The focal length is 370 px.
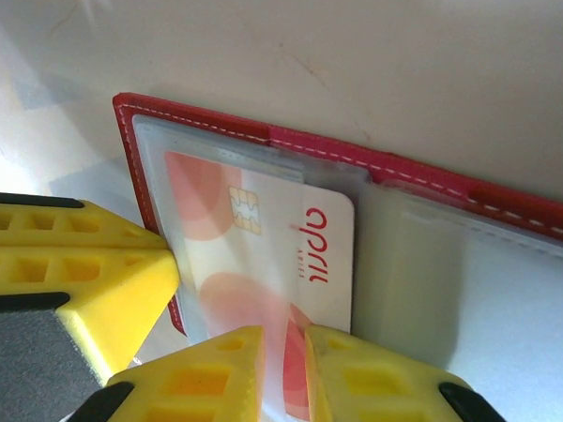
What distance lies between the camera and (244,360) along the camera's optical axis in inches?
2.80

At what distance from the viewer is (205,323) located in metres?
0.127

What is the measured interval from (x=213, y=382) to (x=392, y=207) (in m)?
0.048

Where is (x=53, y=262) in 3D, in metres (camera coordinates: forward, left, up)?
(0.102, 0.064, -0.014)

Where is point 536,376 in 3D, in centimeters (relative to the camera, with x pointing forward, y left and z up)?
(6.4, -4.4, -2.9)

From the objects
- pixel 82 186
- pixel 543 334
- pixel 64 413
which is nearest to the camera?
pixel 543 334

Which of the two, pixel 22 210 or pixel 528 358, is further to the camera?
pixel 22 210

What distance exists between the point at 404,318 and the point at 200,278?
0.065 metres

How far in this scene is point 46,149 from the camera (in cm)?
19.1

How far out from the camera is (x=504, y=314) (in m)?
0.063

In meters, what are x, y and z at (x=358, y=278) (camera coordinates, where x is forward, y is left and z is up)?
(0.077, -0.016, -0.014)

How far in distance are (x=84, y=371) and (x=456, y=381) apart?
9.5cm

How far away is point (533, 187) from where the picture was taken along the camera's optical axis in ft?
0.179

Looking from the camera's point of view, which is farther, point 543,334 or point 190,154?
point 190,154

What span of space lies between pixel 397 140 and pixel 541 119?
0.84 inches

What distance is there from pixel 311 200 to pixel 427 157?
0.075ft

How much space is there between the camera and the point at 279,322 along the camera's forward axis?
0.098m

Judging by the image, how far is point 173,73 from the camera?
0.320 feet

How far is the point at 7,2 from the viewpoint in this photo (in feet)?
0.474

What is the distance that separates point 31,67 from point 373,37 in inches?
6.31

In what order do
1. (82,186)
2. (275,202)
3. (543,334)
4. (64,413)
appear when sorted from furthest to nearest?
(82,186)
(64,413)
(275,202)
(543,334)

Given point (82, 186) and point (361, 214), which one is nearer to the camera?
point (361, 214)

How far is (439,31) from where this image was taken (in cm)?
5.4
